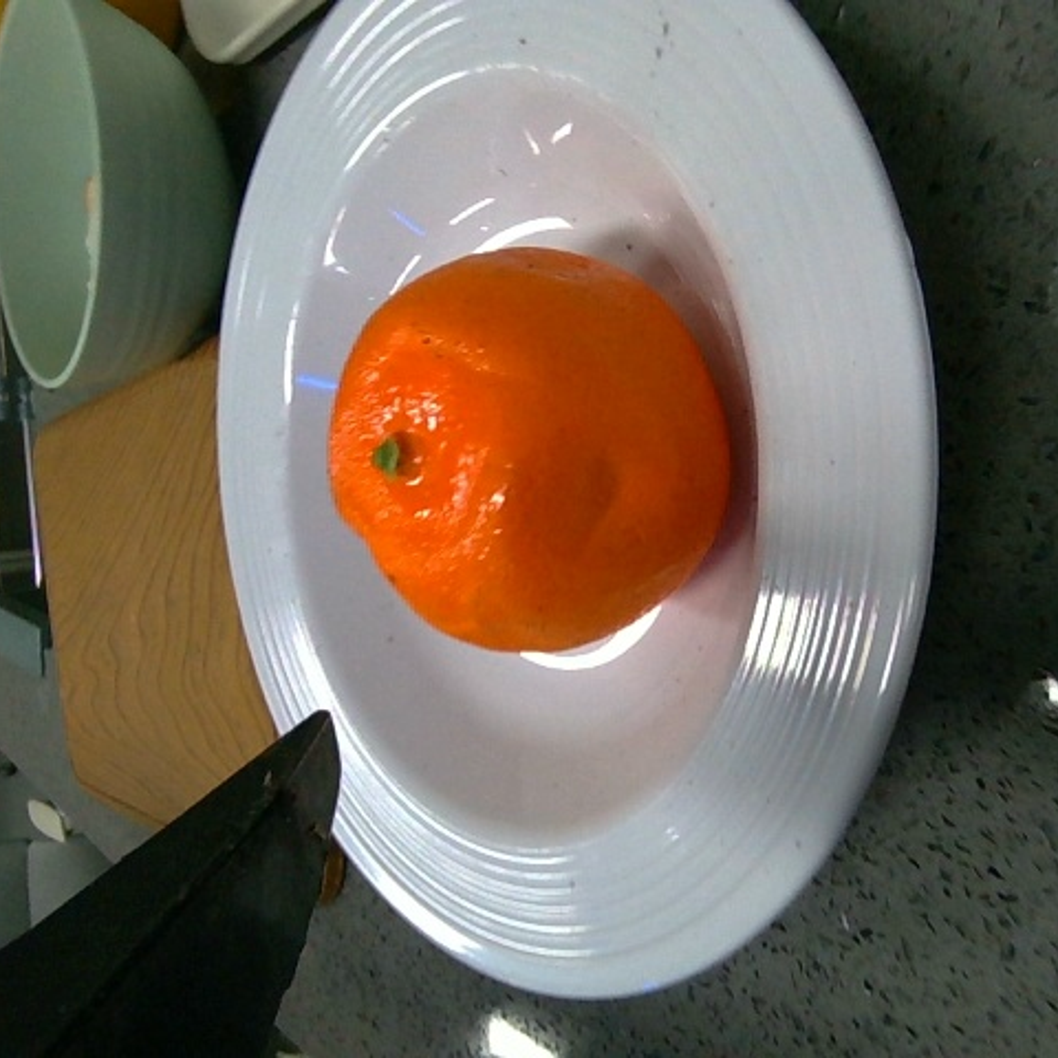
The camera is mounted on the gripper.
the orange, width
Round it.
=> 7 cm wide.
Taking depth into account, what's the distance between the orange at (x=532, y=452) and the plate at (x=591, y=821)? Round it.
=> My estimate is 8 cm.
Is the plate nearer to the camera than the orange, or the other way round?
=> The orange.
